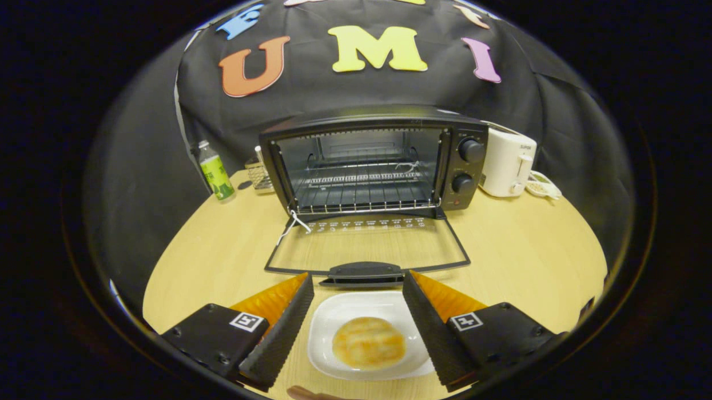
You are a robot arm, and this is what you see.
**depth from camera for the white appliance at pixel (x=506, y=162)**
25.7 cm

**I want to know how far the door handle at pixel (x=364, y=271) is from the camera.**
17.9 cm

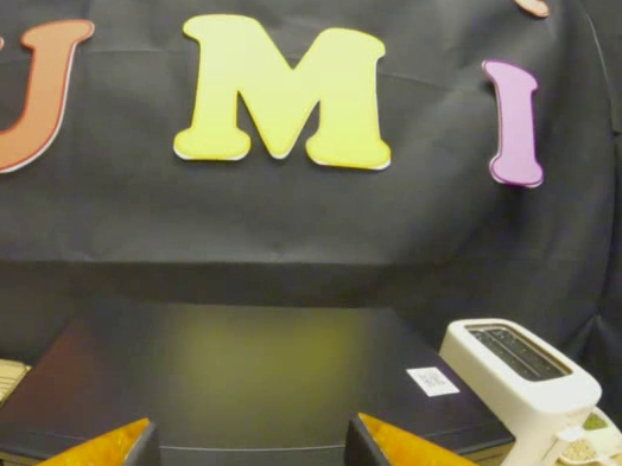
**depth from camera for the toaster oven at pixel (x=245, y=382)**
21.7 cm

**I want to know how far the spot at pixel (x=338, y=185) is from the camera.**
56.9 cm

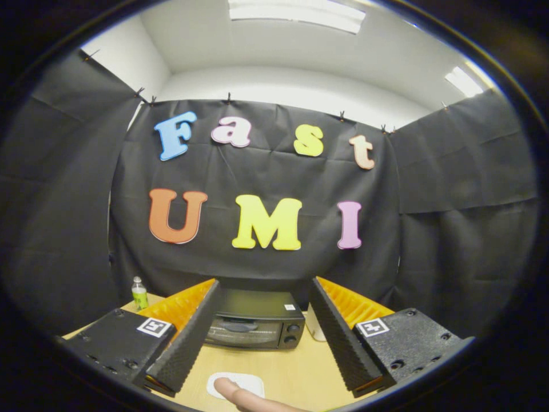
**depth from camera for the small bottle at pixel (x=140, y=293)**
46.0 cm

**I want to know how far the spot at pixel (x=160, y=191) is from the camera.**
82.2 cm

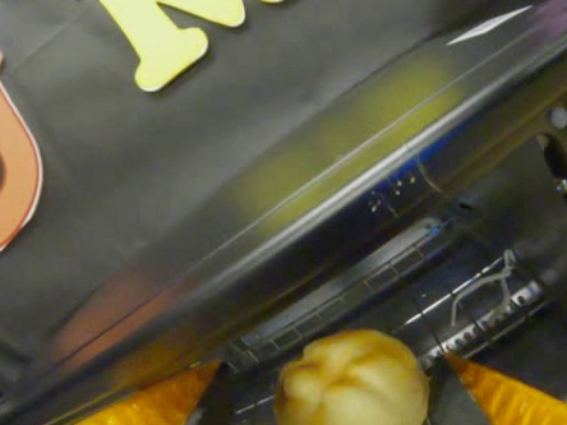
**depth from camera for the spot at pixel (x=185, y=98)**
47.2 cm

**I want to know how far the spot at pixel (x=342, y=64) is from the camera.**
44.3 cm

